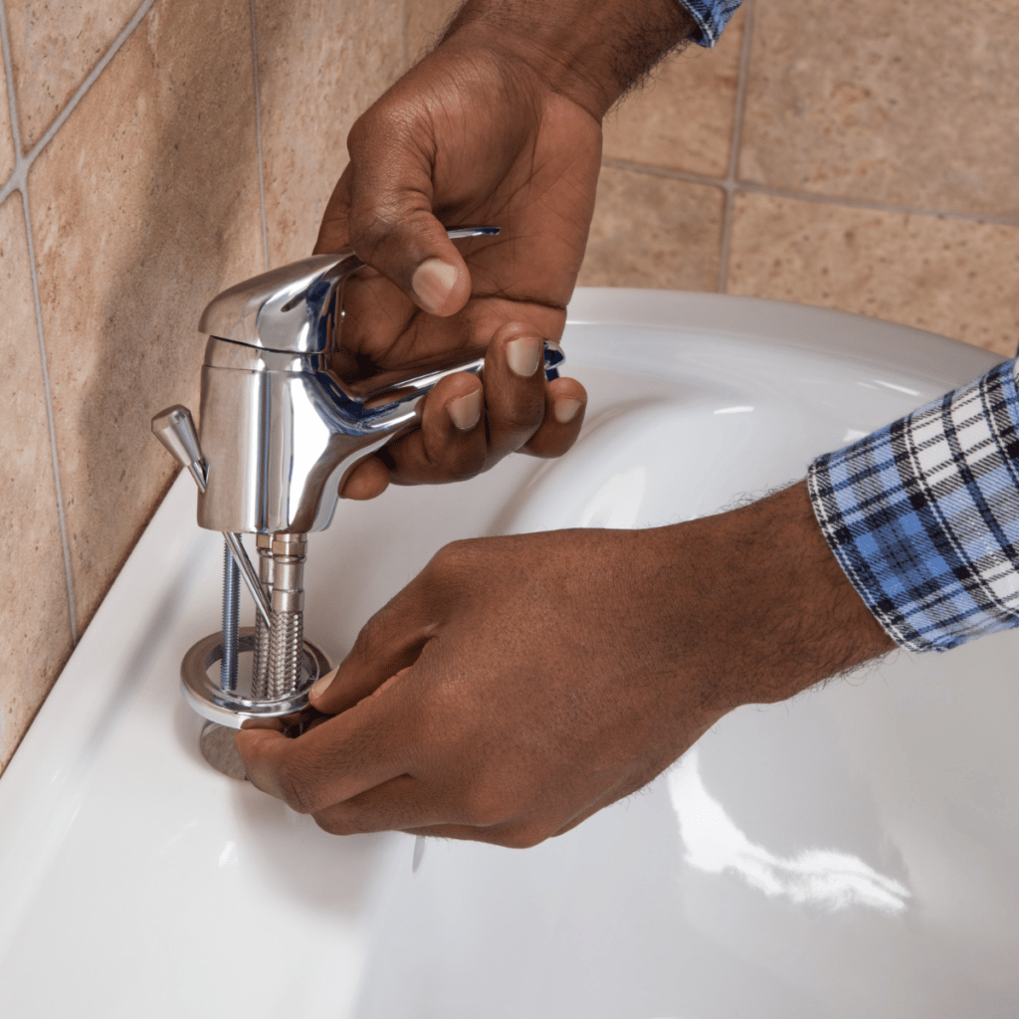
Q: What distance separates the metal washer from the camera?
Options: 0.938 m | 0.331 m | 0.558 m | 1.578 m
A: 0.558 m
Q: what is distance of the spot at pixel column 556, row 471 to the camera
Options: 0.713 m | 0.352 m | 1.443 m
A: 0.713 m
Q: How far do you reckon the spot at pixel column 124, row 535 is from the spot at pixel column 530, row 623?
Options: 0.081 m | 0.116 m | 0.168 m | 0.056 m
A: 0.168 m
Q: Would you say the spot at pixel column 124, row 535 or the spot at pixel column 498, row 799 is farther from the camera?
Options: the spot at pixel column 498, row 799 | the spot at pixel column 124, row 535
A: the spot at pixel column 124, row 535
